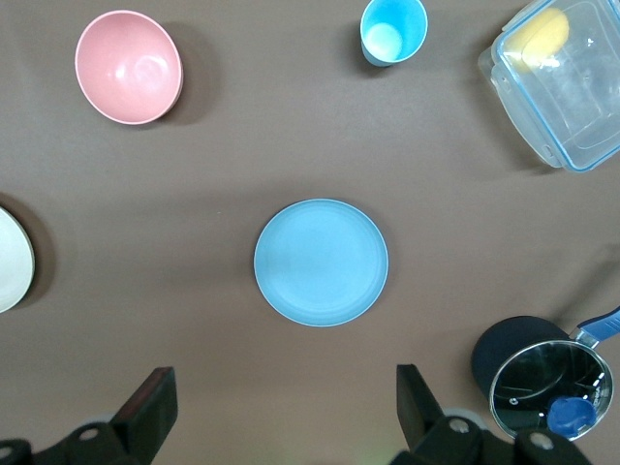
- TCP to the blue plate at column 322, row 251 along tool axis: 41.3 centimeters
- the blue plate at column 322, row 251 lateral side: right
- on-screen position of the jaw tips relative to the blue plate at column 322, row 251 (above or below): below
